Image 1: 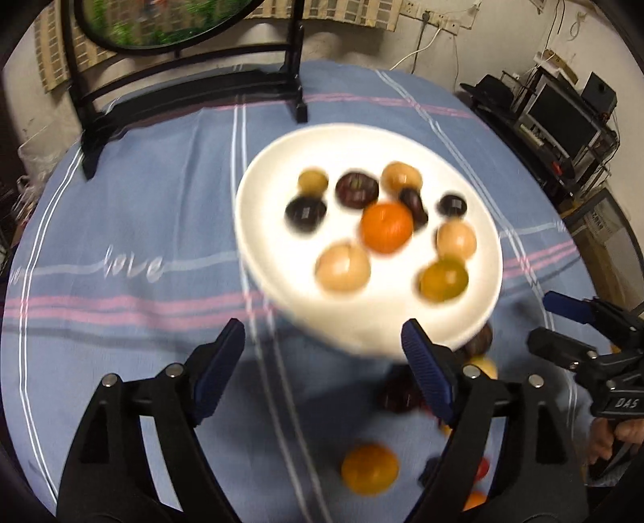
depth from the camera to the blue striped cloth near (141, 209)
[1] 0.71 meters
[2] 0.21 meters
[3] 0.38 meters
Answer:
[2]
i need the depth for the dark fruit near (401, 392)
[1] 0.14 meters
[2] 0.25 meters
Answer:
[1]
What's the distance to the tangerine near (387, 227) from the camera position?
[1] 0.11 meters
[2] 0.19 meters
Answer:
[2]
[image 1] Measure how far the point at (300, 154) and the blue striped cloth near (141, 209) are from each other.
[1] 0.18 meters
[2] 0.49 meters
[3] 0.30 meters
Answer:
[1]
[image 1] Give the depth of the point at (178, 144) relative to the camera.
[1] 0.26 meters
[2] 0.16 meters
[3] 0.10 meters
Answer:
[1]
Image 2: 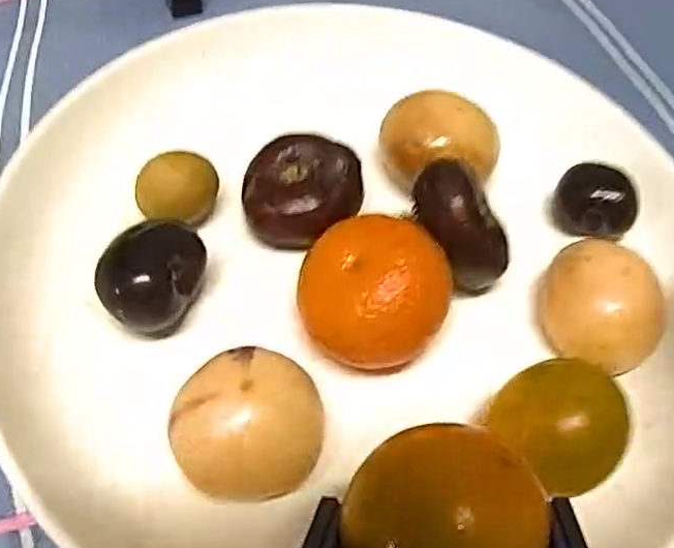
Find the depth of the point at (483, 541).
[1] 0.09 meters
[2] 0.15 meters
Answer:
[1]
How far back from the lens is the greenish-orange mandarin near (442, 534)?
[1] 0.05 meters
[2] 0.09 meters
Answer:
[2]
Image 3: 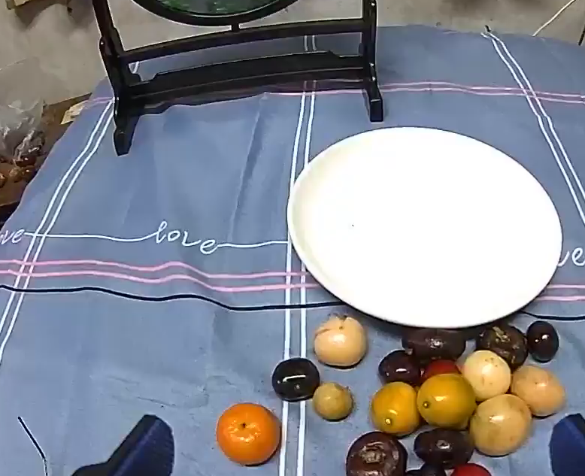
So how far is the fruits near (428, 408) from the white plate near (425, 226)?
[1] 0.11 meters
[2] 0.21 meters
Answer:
[2]
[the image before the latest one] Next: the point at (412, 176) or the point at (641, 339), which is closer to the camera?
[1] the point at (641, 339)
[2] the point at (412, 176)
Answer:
[1]
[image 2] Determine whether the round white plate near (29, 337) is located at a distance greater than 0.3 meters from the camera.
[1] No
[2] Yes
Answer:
[1]
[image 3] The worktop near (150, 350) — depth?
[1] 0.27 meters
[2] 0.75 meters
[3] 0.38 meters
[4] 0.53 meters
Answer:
[3]
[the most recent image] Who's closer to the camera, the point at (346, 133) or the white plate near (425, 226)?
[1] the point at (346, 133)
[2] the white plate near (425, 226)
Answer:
[2]
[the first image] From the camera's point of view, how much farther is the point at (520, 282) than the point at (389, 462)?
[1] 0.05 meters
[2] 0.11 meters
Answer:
[2]
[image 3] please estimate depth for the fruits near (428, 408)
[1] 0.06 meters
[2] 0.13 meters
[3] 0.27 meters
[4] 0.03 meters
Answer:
[3]
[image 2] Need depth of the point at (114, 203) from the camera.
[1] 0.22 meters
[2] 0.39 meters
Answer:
[1]
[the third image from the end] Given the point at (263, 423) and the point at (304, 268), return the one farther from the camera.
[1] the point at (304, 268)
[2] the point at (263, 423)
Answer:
[1]
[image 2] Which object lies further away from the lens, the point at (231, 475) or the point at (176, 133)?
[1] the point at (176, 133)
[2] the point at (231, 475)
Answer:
[1]
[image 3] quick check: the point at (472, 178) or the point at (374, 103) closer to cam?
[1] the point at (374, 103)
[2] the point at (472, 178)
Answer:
[2]
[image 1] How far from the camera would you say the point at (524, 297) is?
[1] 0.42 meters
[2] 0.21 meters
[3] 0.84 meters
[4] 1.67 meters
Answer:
[2]
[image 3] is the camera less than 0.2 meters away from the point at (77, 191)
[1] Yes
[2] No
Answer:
[2]
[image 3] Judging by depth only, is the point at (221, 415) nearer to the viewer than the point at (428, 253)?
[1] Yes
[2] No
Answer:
[1]
